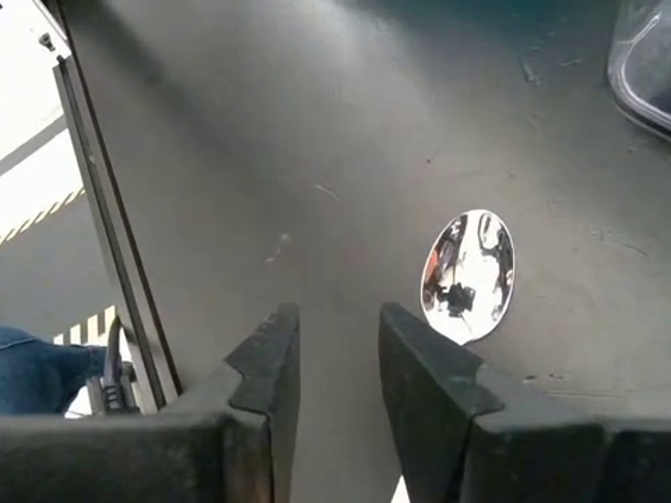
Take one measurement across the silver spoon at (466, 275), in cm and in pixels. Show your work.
True size ≈ 3.7 cm
Edge pixels: (426, 265), (512, 287)
Apparent size = √((512 − 426)² + (287 − 265)²) = 89 px
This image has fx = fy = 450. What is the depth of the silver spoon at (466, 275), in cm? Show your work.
Distance = focal length × true size ÷ apparent size = 450 × 3.7 ÷ 89 = 18.7 cm
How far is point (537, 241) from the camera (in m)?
0.19
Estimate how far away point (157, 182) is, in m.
0.27
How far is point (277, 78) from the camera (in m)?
0.26
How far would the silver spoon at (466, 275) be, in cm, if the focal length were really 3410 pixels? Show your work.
Distance = focal length × true size ÷ apparent size = 3410 × 3.7 ÷ 89 = 141.8 cm
